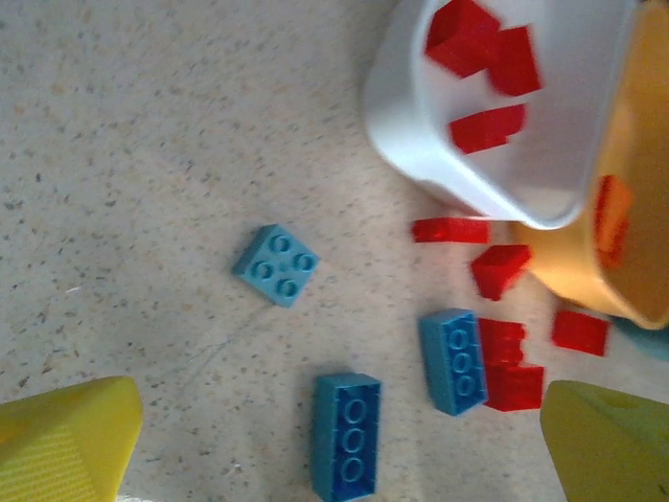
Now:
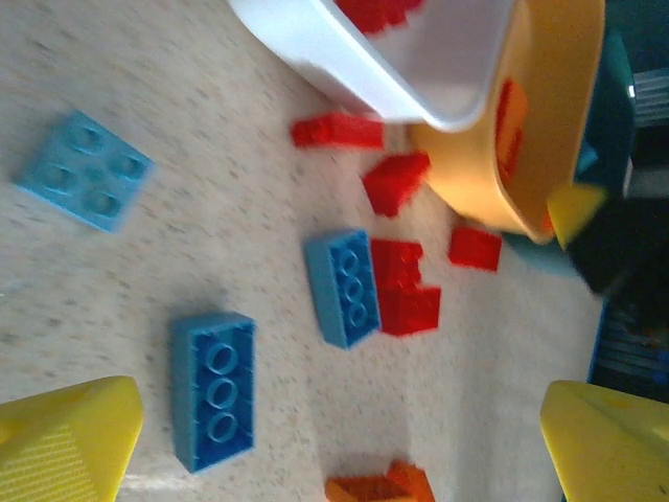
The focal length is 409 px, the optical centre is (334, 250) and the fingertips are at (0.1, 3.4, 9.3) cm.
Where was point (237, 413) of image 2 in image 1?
[364, 459]
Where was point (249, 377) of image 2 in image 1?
[375, 430]
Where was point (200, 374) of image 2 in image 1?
[338, 422]
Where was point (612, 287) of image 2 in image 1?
out of view
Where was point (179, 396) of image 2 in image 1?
[319, 439]
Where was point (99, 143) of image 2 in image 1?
[289, 247]
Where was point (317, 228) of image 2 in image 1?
[430, 308]
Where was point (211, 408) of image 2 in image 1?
[345, 452]
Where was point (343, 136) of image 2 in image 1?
[455, 236]
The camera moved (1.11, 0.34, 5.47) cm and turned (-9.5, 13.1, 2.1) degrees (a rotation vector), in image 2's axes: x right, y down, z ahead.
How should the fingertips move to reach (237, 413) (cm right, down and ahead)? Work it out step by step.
Same point in image 1: (364, 459)
Lens distortion: small
Without the rotation = (364, 459) rotated by (9.5, -13.1, -2.1) degrees = (277, 381)
Disparity in x = 277 − 237 = 40 px
Pixels from centre = 277 − 334 = -57 px
Depth = (focal length × move right − pixels from centre × move ahead) ÷ disparity = (409 × 1.11 − (-57) × 5.47) ÷ 40 = (453.99 − (-311.79)) ÷ 40 = 765.78 ÷ 40 = 19.1 cm
Right of the camera = (x − centre x) × depth ÷ focal length = (237 − 334) × 19.1 ÷ 409 = -4.5 cm
Down from the camera = (y − centre y) × depth ÷ focal length = (413 − 250) × 19.1 ÷ 409 = 7.6 cm
Offset = (right, down, depth) − fingertips = (-4.5, 7.6, 19.1) − (0.1, 3.4, 9.3) = (-4.6, 4.2, 9.8) cm
If I closed now, would that point be between the fingertips? no
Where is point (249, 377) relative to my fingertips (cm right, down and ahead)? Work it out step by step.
Same point in image 1: (375, 430)
Lens distortion: small
Without the rotation = (375, 430) rotated by (9.5, -13.1, -2.1) degrees = (286, 354)
Disparity in x = 286 − 249 = 37 px
Pixels from centre = 286 − 334 = -48 px
Depth = (focal length × move right − pixels from centre × move ahead) ÷ disparity = (409 × 1.11 − (-48) × 5.47) ÷ 37 = (453.99 − (-262.56)) ÷ 37 = 716.55 ÷ 37 = 19.4 cm
Right of the camera = (x − centre x) × depth ÷ focal length = (249 − 334) × 19.4 ÷ 409 = -4.0 cm
Down from the camera = (y − centre y) × depth ÷ focal length = (377 − 250) × 19.4 ÷ 409 = 6.0 cm
Offset = (right, down, depth) − fingertips = (-4.0, 6.0, 19.4) − (0.1, 3.4, 9.3) = (-4.1, 2.6, 10.1) cm
If I closed now, would that point be between the fingertips? no
